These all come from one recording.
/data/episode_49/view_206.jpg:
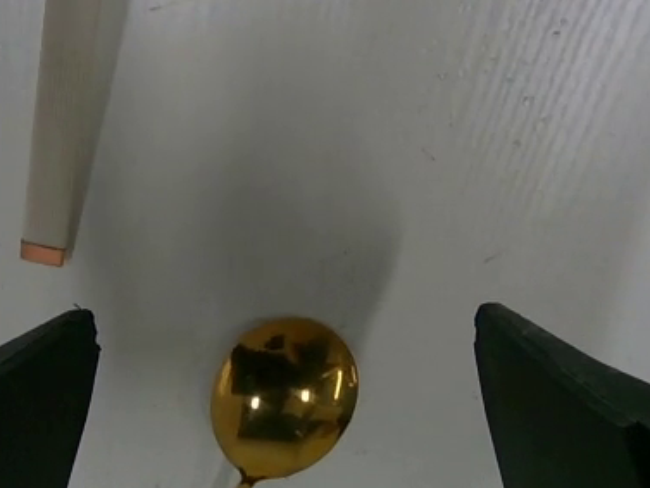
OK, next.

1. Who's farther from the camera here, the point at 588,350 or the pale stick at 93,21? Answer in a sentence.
Between the point at 588,350 and the pale stick at 93,21, the object deeper in the scene is the point at 588,350.
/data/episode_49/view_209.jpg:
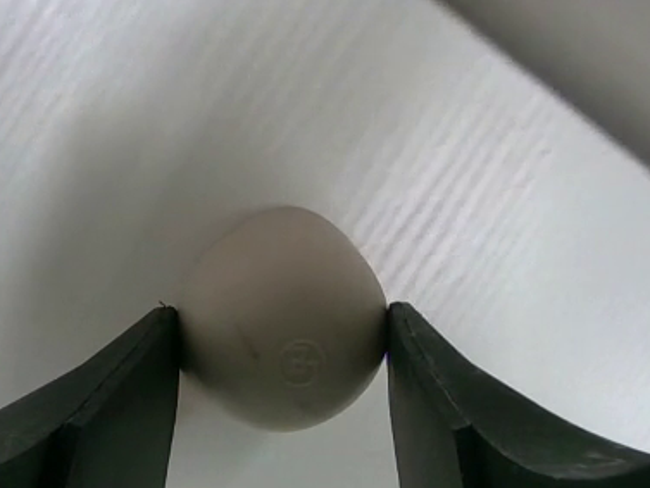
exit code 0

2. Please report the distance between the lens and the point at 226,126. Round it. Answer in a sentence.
From where the picture was taken, the point at 226,126 is about 0.14 meters away.
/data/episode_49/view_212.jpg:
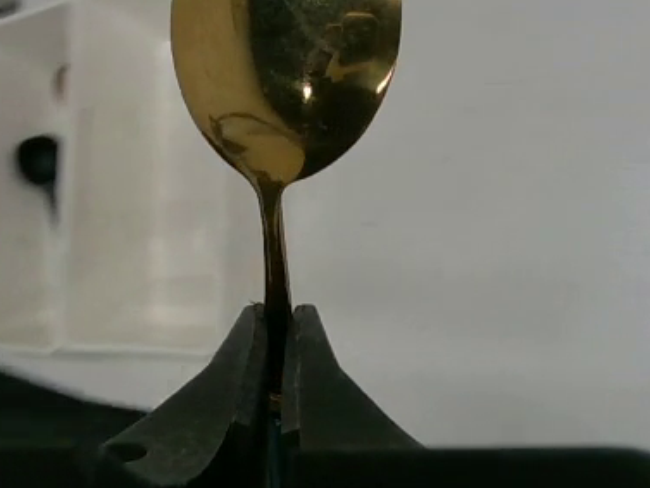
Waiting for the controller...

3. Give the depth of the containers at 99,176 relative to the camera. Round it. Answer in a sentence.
Relative to the camera, the containers at 99,176 sit at a depth of 0.50 meters.
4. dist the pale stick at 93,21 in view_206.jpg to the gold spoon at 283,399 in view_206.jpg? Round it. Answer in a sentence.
The distance from the pale stick at 93,21 in view_206.jpg to the gold spoon at 283,399 in view_206.jpg is 0.11 meters.
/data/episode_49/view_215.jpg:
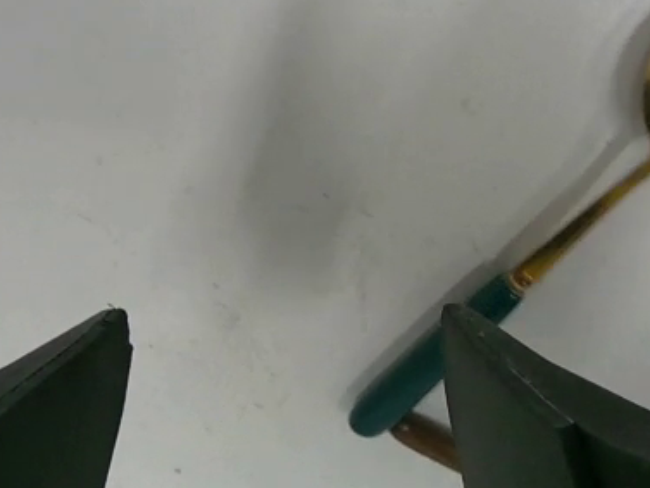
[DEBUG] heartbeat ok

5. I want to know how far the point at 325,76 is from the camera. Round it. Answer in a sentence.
As far as I can tell, the point at 325,76 is 0.18 meters from the camera.
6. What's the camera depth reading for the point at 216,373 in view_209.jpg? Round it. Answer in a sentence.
The distance between the camera and the point at 216,373 in view_209.jpg comes out to 0.14 meters.
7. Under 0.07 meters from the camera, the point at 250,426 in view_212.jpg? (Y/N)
N.
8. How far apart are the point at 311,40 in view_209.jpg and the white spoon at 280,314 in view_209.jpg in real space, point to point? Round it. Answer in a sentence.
In the real scene, the point at 311,40 in view_209.jpg and the white spoon at 280,314 in view_209.jpg are separated by 0.06 meters, point to point.
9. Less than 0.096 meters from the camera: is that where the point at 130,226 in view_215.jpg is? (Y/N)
N.
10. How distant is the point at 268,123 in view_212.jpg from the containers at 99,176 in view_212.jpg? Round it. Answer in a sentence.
Between the containers at 99,176 in view_212.jpg and the point at 268,123 in view_212.jpg, the distance is 0.42 meters.
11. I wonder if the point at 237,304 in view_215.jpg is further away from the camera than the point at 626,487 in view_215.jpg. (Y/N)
Y.
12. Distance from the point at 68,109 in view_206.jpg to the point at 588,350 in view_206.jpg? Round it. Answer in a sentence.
The segment joining the point at 588,350 in view_206.jpg and the point at 68,109 in view_206.jpg has a length of 0.16 meters.
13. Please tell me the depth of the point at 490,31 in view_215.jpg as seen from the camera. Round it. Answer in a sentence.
In camera coordinates, the point at 490,31 in view_215.jpg has a depth of 0.17 meters.
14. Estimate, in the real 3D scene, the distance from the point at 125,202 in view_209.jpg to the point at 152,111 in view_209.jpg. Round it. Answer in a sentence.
The distance separating the point at 125,202 in view_209.jpg and the point at 152,111 in view_209.jpg is roughly 0.02 meters.
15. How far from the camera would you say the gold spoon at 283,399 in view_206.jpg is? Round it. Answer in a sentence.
As far as I can tell, the gold spoon at 283,399 in view_206.jpg is 0.19 meters from the camera.
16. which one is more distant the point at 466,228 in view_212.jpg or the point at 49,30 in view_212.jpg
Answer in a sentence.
Between the point at 466,228 in view_212.jpg and the point at 49,30 in view_212.jpg, the more distant from the lens is the point at 49,30 in view_212.jpg.
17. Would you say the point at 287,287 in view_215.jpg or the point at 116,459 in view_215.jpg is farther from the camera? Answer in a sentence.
Of the point at 287,287 in view_215.jpg and the point at 116,459 in view_215.jpg, the more remote from the camera is the point at 116,459 in view_215.jpg.
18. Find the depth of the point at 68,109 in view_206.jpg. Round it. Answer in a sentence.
The estimated depth of the point at 68,109 in view_206.jpg from the camera is 0.16 meters.
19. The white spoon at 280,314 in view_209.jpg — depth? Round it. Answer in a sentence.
The distance between the camera and the white spoon at 280,314 in view_209.jpg comes out to 0.13 meters.
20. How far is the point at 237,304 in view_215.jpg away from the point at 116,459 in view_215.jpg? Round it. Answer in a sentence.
The direct distance between the point at 237,304 in view_215.jpg and the point at 116,459 in view_215.jpg works out to 0.11 meters.
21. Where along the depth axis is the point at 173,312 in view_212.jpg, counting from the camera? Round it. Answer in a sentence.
The point at 173,312 in view_212.jpg has a depth from the camera of 0.54 meters.
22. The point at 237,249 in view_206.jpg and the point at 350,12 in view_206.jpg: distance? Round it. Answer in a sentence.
The actual distance between the point at 237,249 in view_206.jpg and the point at 350,12 in view_206.jpg is close to 0.07 meters.
